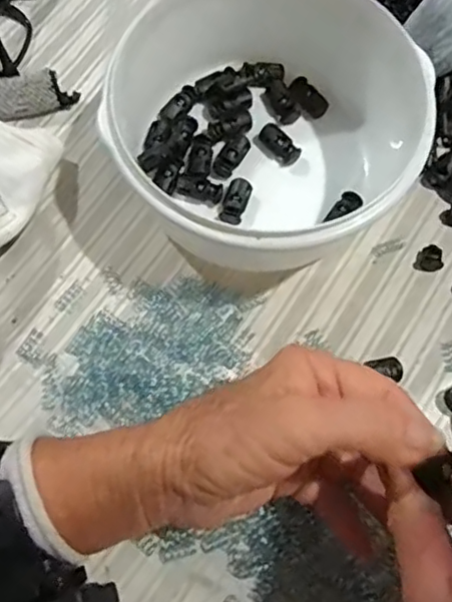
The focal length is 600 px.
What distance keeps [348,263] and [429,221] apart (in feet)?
0.186

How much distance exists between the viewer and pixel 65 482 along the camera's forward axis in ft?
0.782

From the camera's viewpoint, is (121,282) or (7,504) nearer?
(7,504)

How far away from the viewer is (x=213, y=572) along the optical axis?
30.0 centimetres

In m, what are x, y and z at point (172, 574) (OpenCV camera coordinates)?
(-0.026, 0.132, 0.298)

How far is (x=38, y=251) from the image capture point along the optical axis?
1.134ft

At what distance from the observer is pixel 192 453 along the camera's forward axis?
0.752ft

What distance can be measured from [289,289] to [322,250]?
3.1 centimetres

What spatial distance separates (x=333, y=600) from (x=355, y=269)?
17.1 centimetres

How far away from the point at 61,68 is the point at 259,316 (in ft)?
0.683

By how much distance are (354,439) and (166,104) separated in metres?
0.240

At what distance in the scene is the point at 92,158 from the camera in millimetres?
367

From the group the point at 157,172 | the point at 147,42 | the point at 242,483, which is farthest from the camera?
the point at 157,172

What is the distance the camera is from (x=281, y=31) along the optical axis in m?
0.352

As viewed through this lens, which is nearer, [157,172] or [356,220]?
[356,220]

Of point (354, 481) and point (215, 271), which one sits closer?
point (354, 481)

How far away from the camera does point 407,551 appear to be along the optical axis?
0.229 m

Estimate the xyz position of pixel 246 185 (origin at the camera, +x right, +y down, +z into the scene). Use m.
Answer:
(0.012, -0.068, 0.352)

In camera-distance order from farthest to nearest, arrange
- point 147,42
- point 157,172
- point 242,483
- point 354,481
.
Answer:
point 157,172 > point 147,42 > point 354,481 > point 242,483

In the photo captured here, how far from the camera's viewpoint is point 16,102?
0.364m

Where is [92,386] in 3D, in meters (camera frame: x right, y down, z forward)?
(-0.071, 0.045, 0.321)

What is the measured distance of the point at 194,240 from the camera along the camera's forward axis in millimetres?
351
